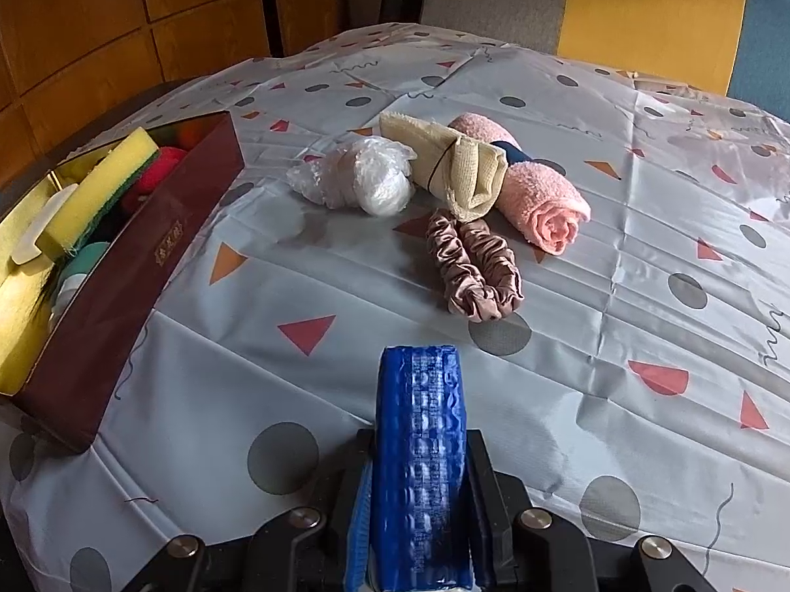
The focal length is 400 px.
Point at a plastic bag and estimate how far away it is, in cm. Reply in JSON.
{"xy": [366, 173], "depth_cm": 21.1}
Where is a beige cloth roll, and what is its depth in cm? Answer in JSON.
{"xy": [464, 170], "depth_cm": 20.3}
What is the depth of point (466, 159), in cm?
20.3
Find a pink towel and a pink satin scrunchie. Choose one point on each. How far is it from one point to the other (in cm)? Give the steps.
Pink towel: pixel (537, 199), depth ≈ 20.3 cm
Pink satin scrunchie: pixel (476, 259), depth ≈ 20.8 cm
Difference across the image ≈ 4.8 cm
Depth difference = 20.8 - 20.3 = 0.5 cm
Distance = √(difference across the image² + depth difference²) = √(4.8² + 0.5²) = 4.8 cm
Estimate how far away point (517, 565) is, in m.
0.068
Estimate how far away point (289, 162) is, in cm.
29.2
